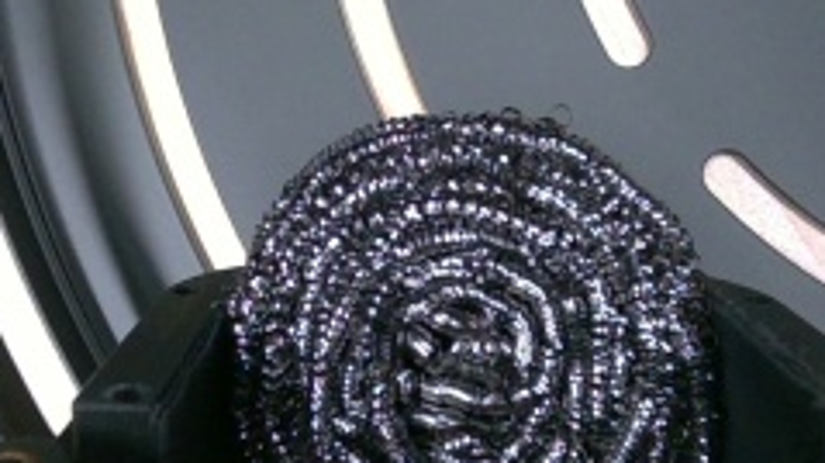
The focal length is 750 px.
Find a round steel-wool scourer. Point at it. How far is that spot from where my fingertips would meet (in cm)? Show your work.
Where the fingertips would meet: at (444, 309), depth ≈ 11.2 cm
Round steel-wool scourer: at (471, 305), depth ≈ 7.1 cm
Ahead = object depth - fingertip depth = 7.1 - 11.2 = -4.1 cm
Right of the fingertips ≈ -0.1 cm
Down from the fingertips ≈ -0.3 cm
Straight-line distance = sqrt(ahead^2 + right^2 + down^2) = sqrt((-4.1)^2 + (-0.1)^2 + (-0.3)^2) = 4.1 cm
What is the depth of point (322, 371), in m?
0.073
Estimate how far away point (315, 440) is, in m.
0.074
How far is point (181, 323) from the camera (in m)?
0.079
